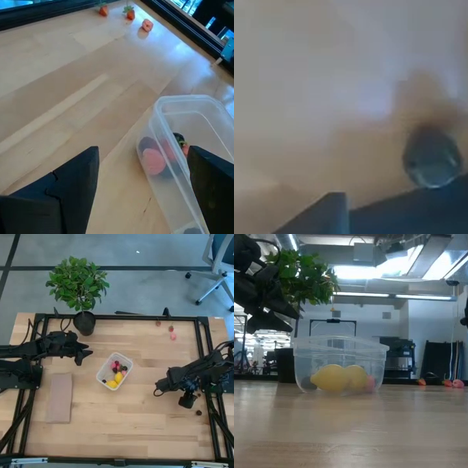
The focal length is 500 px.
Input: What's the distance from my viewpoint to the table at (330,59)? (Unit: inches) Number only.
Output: 3.8
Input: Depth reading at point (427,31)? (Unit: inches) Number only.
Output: 3.6
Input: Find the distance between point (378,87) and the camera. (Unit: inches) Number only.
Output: 4.2
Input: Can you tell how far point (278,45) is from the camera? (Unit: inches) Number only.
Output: 3.7
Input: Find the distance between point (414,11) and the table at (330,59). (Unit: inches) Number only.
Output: 0.8
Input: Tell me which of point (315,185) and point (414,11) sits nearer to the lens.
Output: point (414,11)
